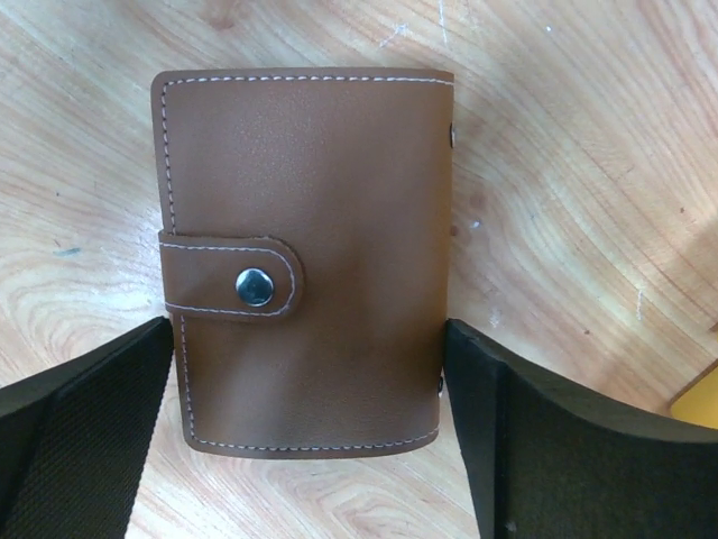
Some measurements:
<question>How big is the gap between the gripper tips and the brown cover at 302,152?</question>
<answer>approximately 57 mm</answer>
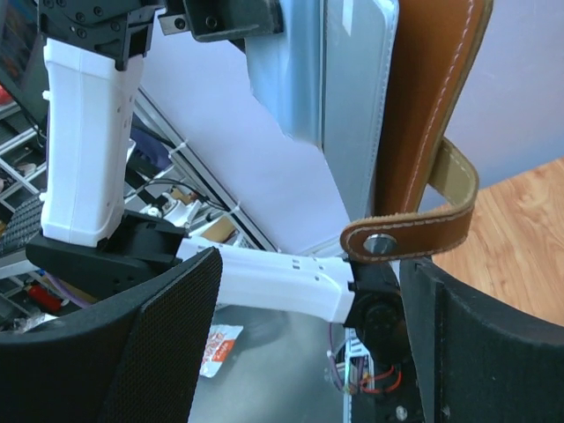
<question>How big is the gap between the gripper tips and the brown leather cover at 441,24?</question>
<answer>approximately 92 mm</answer>
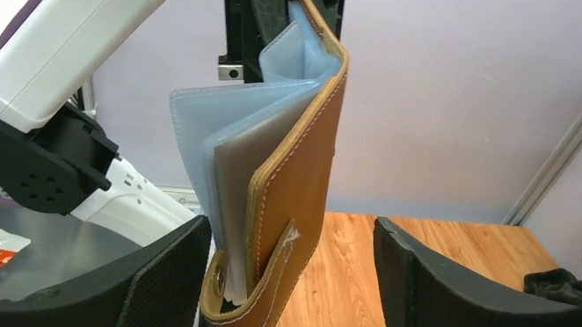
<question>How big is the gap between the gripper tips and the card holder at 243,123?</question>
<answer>approximately 50 mm</answer>
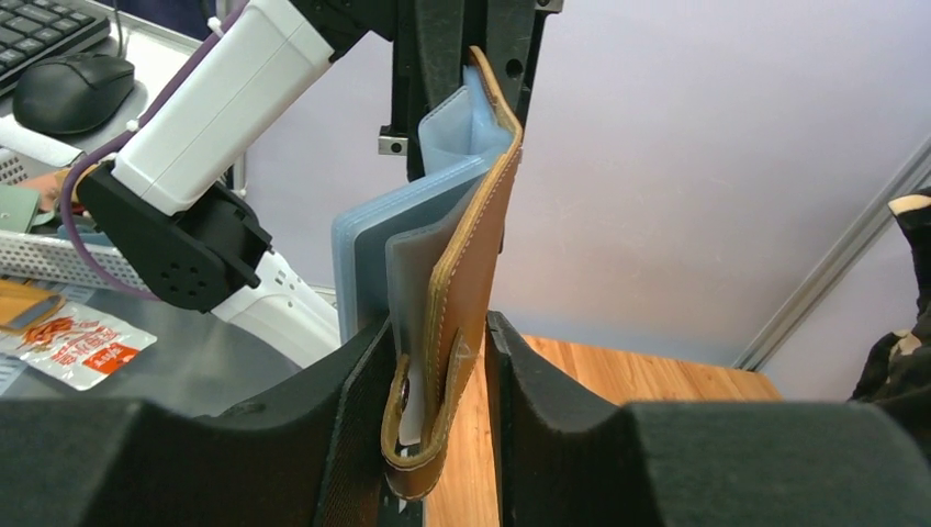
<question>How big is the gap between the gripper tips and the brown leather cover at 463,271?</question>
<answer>approximately 35 mm</answer>
